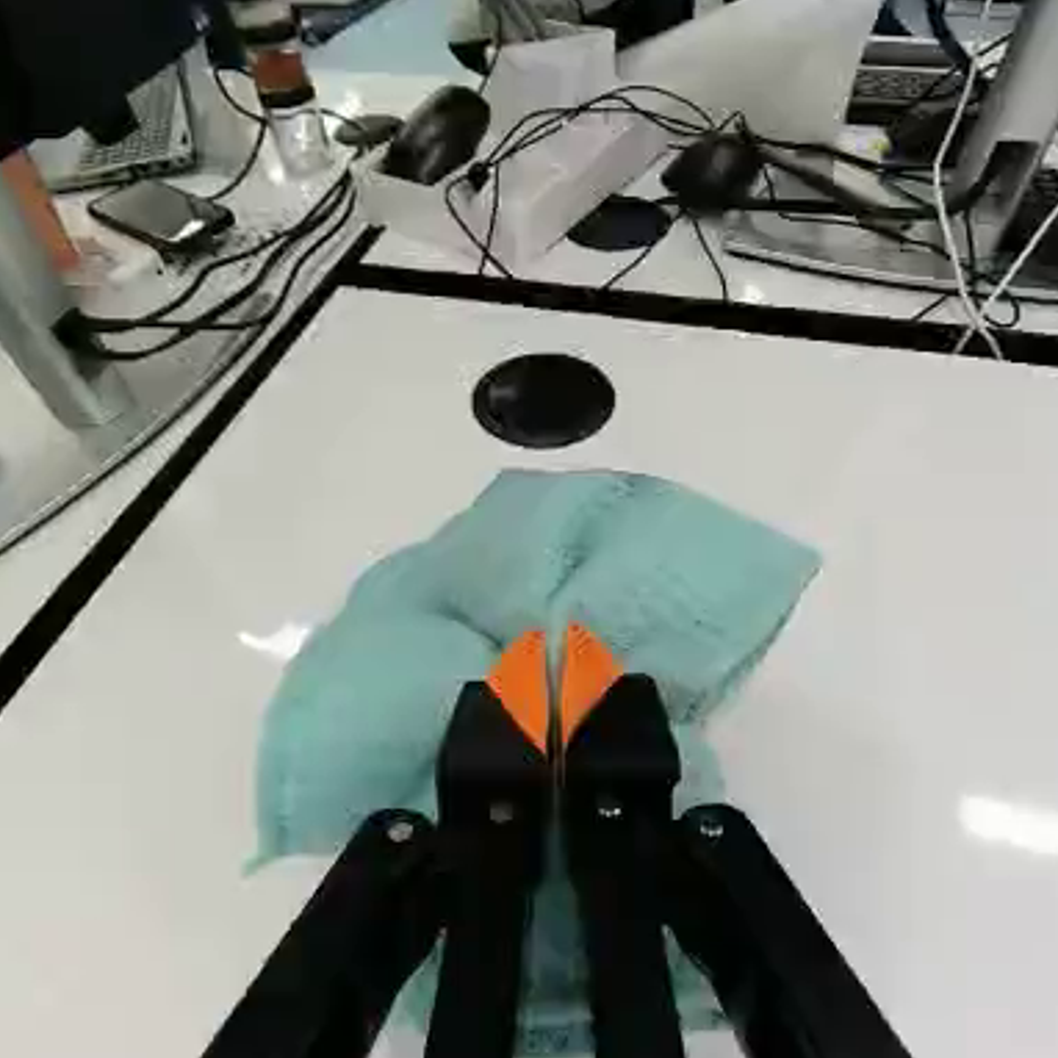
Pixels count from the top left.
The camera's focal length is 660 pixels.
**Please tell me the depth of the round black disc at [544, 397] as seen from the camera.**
40.4 centimeters.

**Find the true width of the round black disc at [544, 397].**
8.8 centimeters.

